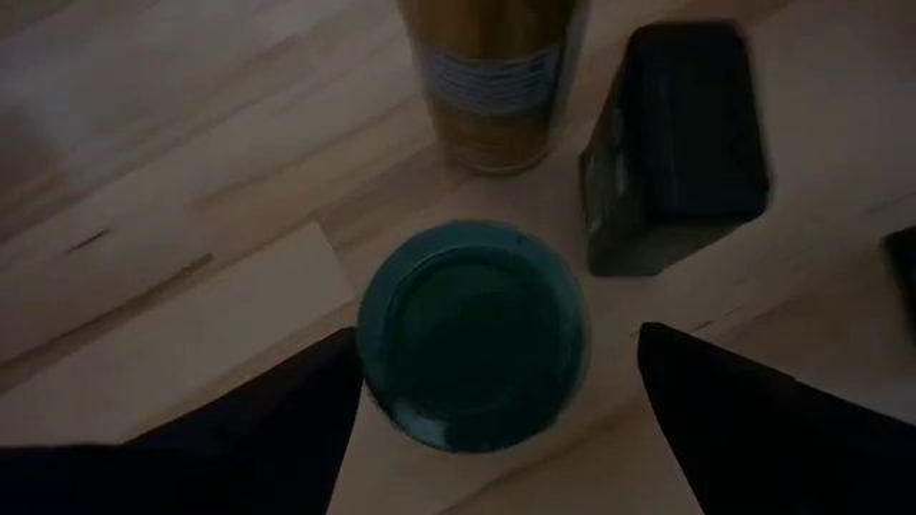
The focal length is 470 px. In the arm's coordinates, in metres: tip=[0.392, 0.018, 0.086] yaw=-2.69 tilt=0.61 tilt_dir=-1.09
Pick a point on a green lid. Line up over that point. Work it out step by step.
Green lid: pixel (473, 334)
Going straight down, the gripper lands at: (504, 342)
Offset right in the picture: about -0.008 m
Offset up in the picture: about 0.000 m
Picture right, in the arm's axes = (cos(yaw), sin(yaw)) = (cos(-2.69), sin(-2.69)) = (-0.900, -0.436)
Picture up, in the arm's axes = (-sin(yaw), cos(yaw)) = (0.436, -0.900)
Move = offset right * picture right + offset up * picture up = -0.008 * (-0.900, -0.436) + 0.000 * (0.436, -0.900) = (0.007, 0.003) m
Goal = tip + move = (0.392, 0.018) + (0.007, 0.003) = (0.399, 0.021) m
Length of the move = sqrt(0.007^2 + 0.003^2) = 0.008 m
Lined up already (within 0.02 m)? 0.008 < 0.02, so yes
